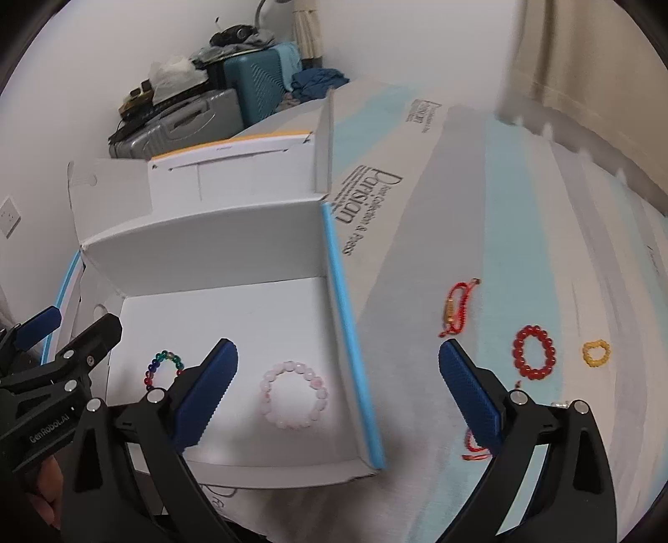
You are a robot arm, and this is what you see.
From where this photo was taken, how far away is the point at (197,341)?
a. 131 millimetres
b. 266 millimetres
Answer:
b.
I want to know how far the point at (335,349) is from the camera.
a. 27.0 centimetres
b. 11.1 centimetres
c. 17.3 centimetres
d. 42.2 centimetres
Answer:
a.
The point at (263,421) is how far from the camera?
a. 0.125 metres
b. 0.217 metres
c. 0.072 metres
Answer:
b.
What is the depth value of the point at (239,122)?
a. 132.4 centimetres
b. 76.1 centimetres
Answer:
b.
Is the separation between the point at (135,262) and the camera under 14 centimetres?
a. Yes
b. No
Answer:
b.
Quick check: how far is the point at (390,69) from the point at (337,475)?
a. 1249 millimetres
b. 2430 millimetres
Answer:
a.
